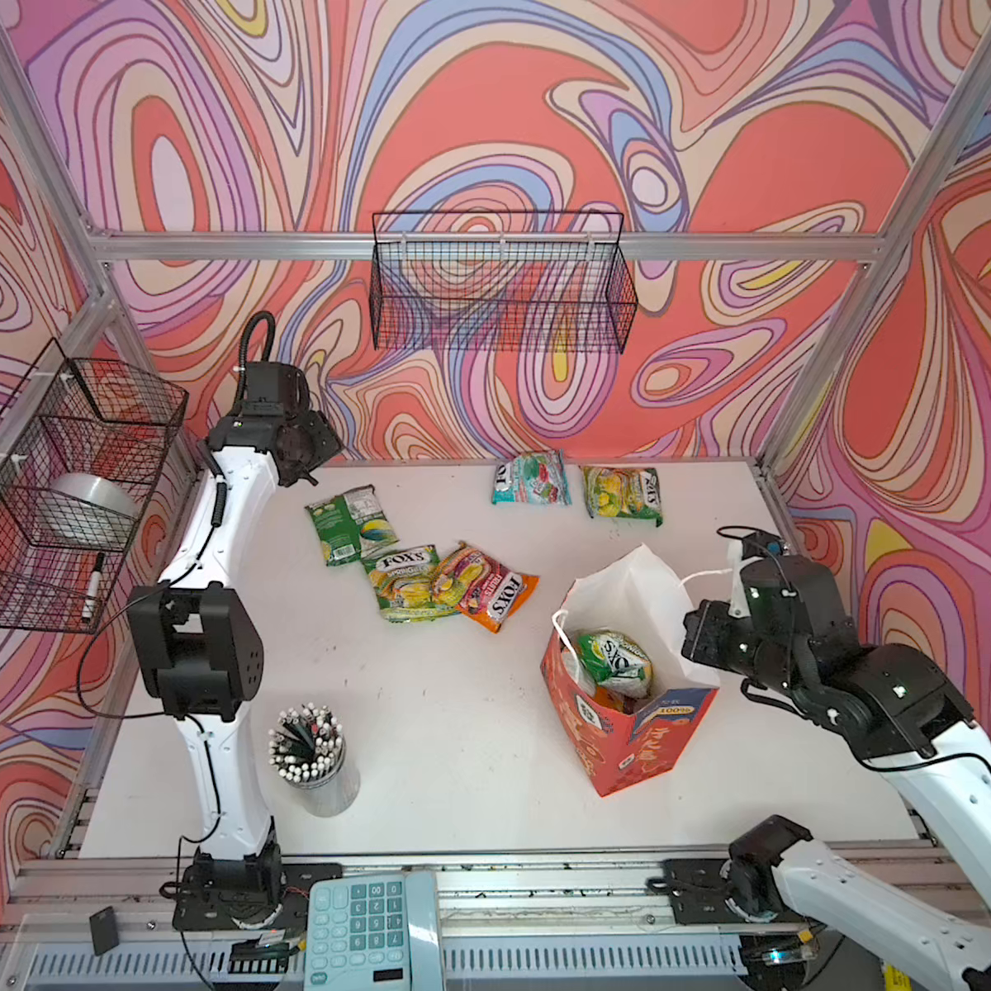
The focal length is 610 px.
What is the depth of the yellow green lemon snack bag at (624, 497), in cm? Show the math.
Physical size: about 14.8 cm
Edges: (585, 497), (662, 497)
Apparent size = 662 - 585 = 77 px
Depth = focal length * physical size / apparent size = 610 * 14.8 / 77 = 117.2 cm
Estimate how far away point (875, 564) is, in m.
0.97
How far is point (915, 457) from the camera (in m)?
0.88
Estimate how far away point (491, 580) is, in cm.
100.8
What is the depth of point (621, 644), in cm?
86.2
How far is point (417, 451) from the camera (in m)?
1.26
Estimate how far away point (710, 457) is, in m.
1.28
